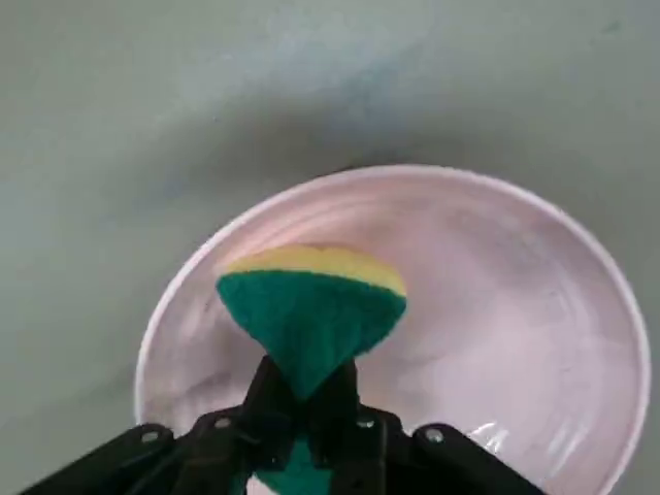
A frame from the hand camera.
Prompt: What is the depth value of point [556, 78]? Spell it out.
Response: fourteen centimetres

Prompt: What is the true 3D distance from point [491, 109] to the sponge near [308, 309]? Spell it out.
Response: ten centimetres

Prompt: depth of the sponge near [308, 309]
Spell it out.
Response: fourteen centimetres

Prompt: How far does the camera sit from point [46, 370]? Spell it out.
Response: eighteen centimetres

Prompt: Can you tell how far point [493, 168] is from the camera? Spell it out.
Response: fifteen centimetres

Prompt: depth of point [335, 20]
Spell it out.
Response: fourteen centimetres

